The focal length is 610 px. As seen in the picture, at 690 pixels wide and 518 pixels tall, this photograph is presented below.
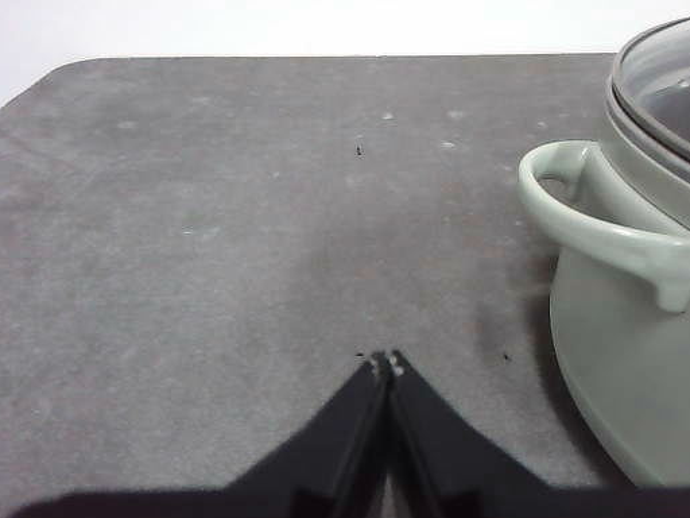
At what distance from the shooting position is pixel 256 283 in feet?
1.18

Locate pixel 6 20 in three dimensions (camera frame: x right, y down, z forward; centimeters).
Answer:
(-39.4, -27.8, 74.0)

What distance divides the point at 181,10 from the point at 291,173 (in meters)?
0.37

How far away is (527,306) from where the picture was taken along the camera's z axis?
0.33m

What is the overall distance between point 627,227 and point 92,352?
25.6 cm

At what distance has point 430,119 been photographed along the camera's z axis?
56.6cm

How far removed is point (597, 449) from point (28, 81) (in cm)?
78.0

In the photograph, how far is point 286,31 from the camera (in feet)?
2.41

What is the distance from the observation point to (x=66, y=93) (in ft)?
2.11

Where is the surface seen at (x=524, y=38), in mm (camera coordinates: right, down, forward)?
(218, -267, 727)

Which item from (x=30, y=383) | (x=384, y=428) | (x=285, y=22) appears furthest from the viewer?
(x=285, y=22)

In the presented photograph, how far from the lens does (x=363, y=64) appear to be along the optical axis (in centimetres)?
71.2

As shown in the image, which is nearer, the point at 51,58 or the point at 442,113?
the point at 442,113

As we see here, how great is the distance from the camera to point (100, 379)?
0.986ft

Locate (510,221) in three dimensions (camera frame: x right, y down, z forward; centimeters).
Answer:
(11.2, -2.5, 40.7)

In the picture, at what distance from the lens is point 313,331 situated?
1.060 ft

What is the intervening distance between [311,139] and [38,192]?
21.3 cm

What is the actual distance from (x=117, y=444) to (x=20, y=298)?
133mm

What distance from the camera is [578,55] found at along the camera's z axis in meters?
0.72

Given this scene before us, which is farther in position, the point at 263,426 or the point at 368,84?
the point at 368,84

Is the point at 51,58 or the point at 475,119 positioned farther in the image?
the point at 51,58

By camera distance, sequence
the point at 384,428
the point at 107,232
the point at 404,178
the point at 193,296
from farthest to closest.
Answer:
the point at 404,178 > the point at 107,232 > the point at 193,296 > the point at 384,428

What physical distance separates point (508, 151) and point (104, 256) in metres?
0.32
